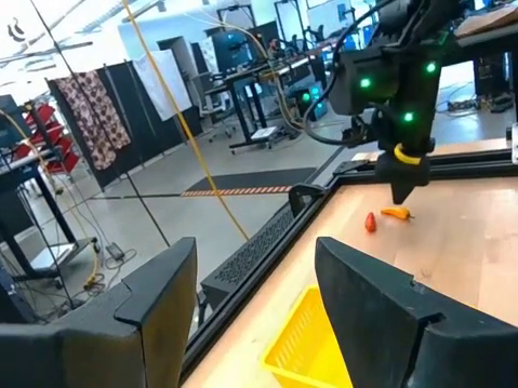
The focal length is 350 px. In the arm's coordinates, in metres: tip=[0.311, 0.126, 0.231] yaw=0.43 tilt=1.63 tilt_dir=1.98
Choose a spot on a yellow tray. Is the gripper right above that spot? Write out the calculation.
Yellow tray: pixel (303, 359)
Spot straight below the gripper: below the picture
Gap right in the picture ≈ -0.005 m
Gap up in the picture ≈ 0.179 m
Picture right, in the arm's axes = (cos(yaw), sin(yaw)) = (cos(0.43), sin(0.43)) = (0.909, 0.417)
Picture up, in the arm's axes = (-sin(yaw), cos(yaw)) = (-0.417, 0.909)
Move = gap right · picture right + gap up · picture up = -0.005 · (0.909, 0.417) + 0.179 · (-0.417, 0.909) = (-0.079, 0.161) m
New position = tip + move = (0.311, 0.126) + (-0.079, 0.161) = (0.232, 0.287) m
Distance to move = √((-0.079)² + 0.161²) = 0.179 m
Lined up (within 0.02 m)? 0.179 ≥ 0.02, so no
